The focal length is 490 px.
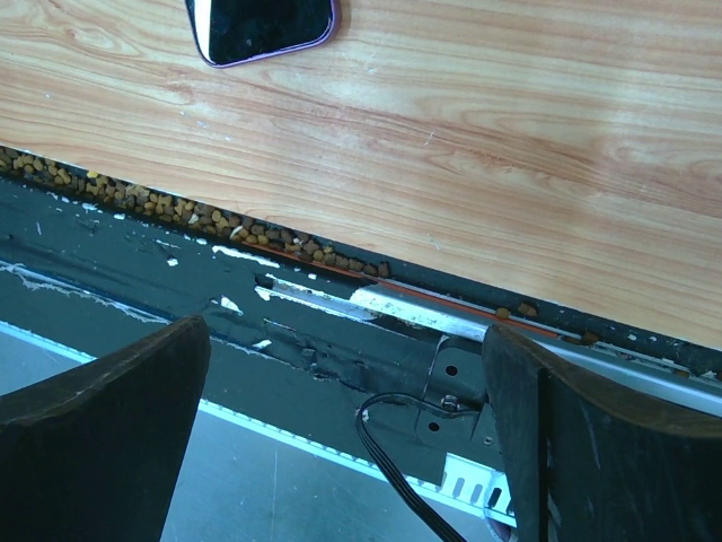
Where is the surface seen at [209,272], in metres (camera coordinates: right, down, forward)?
(-0.091, 0.001, 0.291)

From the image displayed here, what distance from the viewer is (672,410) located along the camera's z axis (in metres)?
0.078

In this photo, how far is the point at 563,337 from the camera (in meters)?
0.248

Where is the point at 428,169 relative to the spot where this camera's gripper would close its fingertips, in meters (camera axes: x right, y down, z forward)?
(0.036, -0.064, 0.075)

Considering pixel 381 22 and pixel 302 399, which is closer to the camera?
pixel 381 22

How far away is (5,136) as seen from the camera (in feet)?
0.976

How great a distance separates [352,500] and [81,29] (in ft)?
1.059

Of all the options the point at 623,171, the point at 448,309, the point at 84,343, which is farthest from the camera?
the point at 84,343

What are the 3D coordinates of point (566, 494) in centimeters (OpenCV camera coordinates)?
(3.6, 3.9, 8.5)

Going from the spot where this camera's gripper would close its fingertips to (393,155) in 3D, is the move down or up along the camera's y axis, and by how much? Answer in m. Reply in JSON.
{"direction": "up", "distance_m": 0.071}

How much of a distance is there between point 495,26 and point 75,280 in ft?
0.991

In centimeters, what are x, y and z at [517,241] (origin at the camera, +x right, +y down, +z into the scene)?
(7.3, -1.4, 22.4)

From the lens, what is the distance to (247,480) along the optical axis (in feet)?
1.150

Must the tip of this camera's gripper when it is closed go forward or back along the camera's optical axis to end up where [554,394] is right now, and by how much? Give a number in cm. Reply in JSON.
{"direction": "back", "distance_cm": 5.9}

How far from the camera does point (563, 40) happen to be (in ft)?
0.617

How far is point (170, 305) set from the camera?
309 mm

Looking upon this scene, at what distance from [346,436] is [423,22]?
0.234 metres

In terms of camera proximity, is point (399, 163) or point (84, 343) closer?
point (399, 163)

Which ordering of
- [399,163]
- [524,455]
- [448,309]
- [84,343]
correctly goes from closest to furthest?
[524,455] < [399,163] < [448,309] < [84,343]

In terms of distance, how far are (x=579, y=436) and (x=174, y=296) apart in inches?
10.78

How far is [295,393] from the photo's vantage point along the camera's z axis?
303 millimetres

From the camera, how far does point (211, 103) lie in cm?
24.5

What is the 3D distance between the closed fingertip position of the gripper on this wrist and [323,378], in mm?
151

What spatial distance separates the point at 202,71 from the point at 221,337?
6.13 inches

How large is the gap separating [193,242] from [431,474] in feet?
0.658

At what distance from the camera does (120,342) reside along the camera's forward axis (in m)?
0.334

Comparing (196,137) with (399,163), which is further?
(196,137)
